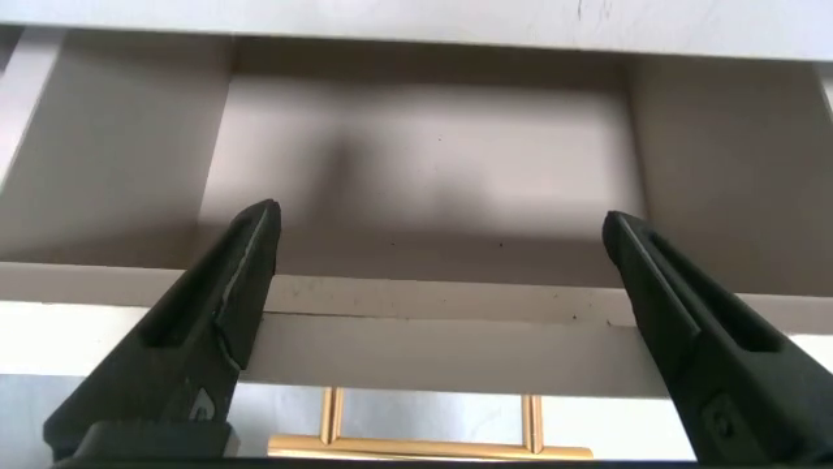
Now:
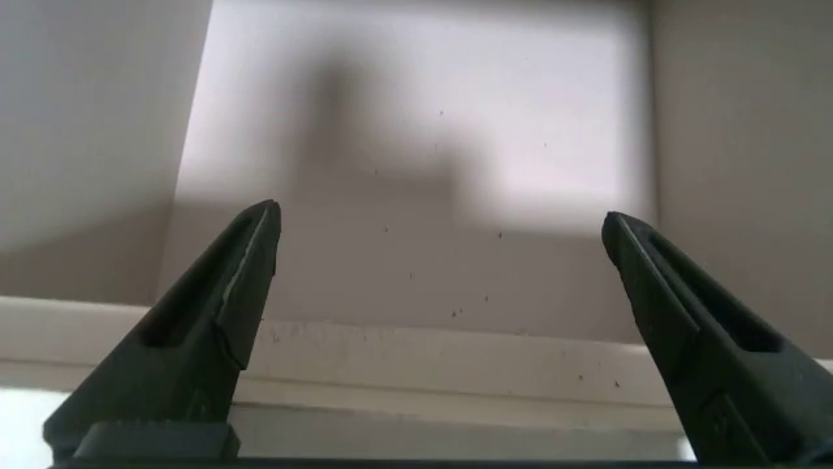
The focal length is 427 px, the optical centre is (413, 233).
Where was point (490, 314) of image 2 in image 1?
hidden
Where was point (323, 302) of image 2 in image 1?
hidden
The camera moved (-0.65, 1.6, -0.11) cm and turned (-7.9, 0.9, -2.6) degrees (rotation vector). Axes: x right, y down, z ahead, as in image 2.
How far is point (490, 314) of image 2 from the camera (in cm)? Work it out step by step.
Match in image 1: hidden, so can't triangulate
Depth by eye ≈ 28.9 cm
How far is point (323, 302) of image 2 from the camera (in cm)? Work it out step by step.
Match in image 1: hidden, so can't triangulate
Depth by eye ≈ 28.6 cm
